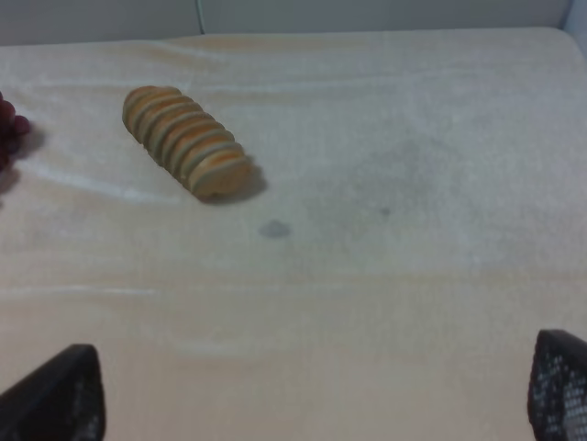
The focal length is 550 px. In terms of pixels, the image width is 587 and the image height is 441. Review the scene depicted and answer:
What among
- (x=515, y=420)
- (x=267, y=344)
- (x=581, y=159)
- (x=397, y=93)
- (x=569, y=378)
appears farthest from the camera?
(x=397, y=93)

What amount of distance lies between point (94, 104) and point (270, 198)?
0.220 m

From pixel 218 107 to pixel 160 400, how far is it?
1.000ft

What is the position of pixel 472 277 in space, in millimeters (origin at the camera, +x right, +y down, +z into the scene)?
(138, 41, 422)

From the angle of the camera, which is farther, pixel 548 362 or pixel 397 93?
pixel 397 93

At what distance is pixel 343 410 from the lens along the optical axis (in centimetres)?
35.7

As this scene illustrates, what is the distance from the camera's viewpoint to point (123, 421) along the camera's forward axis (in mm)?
356

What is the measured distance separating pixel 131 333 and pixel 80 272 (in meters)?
0.073

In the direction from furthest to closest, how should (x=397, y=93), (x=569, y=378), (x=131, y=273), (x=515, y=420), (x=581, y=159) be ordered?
(x=397, y=93), (x=581, y=159), (x=131, y=273), (x=515, y=420), (x=569, y=378)

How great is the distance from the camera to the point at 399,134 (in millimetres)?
532

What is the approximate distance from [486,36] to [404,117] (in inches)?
7.16

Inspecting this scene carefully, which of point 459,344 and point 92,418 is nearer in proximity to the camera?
point 92,418

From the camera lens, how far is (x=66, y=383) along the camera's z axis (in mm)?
102

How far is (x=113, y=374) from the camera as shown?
0.376 metres

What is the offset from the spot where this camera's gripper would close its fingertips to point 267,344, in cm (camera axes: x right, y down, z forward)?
(-2.1, 5.3, 26.9)

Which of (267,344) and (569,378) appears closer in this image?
(569,378)

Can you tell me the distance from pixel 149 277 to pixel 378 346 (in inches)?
7.08

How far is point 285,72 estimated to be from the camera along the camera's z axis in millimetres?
599

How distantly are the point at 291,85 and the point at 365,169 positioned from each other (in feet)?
0.471

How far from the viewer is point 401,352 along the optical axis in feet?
1.255

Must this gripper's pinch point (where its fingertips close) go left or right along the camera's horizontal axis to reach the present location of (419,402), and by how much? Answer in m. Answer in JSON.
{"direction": "right", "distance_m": 0.078}

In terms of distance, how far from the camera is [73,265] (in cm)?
43.6

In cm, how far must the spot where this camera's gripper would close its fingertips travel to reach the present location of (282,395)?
25.8

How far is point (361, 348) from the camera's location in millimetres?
385

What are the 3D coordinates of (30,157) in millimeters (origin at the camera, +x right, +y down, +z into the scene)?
(-239, -61, 513)

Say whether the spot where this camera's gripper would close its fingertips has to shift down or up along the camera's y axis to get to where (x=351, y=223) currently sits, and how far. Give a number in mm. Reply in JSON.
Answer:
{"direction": "up", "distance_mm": 31}

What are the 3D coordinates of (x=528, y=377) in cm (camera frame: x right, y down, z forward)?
(15.8, 10.1, 37.0)
